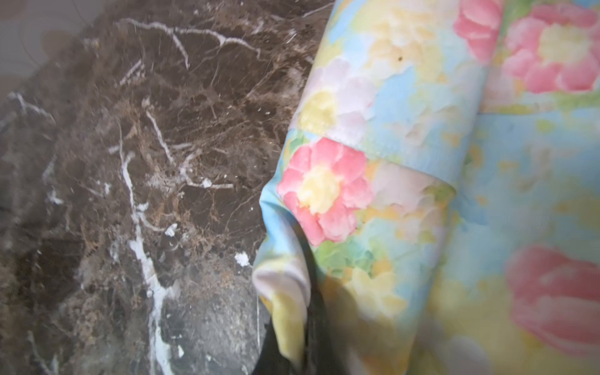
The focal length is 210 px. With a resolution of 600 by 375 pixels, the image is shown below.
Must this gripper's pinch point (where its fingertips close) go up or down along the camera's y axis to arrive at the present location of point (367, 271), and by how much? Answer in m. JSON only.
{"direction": "up", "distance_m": 0.020}

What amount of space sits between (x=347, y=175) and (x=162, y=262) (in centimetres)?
13.9

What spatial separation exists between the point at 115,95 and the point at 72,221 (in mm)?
143

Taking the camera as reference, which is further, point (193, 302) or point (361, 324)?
point (193, 302)

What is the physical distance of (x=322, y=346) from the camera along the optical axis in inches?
2.55

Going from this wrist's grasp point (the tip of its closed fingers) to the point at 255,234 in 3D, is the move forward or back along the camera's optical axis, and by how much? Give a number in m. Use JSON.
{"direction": "forward", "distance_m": 0.039}

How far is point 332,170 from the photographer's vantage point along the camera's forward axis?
0.292ft

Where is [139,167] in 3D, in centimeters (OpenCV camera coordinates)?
(-14.2, -1.6, 18.8)

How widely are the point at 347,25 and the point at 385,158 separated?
0.065m

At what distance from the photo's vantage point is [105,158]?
0.207 metres

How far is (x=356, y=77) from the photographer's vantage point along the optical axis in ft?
0.305

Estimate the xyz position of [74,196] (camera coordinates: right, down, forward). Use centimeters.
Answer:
(-21.3, 0.8, 19.9)

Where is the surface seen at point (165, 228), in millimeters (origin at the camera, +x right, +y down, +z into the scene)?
(-98, 29, 155)

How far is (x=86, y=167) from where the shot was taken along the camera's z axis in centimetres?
21.1

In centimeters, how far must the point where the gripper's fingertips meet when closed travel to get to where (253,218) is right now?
6.1

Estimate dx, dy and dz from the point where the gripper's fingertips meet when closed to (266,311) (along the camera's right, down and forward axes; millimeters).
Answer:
(-18, 13, 20)

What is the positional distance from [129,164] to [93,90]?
0.158m

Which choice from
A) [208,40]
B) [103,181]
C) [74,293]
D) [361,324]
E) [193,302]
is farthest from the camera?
[208,40]

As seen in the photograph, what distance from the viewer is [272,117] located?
0.545 feet

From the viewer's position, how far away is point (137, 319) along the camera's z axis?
0.442ft

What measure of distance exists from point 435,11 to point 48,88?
48.2 centimetres

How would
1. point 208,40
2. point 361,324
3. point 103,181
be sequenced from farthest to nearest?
point 208,40
point 103,181
point 361,324

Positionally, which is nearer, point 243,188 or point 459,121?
point 459,121

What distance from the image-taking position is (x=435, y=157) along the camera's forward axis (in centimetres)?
8.2

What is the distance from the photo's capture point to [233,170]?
158 mm

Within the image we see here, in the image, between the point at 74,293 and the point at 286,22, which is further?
the point at 286,22
